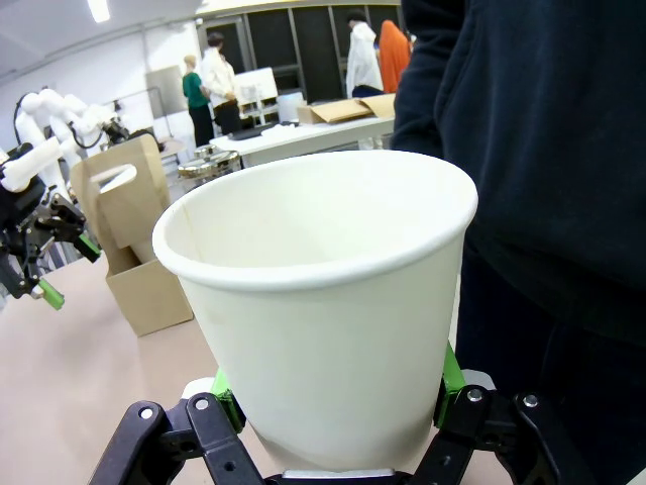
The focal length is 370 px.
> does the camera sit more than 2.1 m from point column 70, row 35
Yes.
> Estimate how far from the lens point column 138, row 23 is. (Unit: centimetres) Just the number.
454.3
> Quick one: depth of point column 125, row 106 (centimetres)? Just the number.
502.6
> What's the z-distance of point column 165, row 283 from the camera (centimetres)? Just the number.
41.1
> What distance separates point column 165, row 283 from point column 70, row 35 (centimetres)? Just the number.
555.7
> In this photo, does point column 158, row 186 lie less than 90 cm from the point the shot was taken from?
Yes.
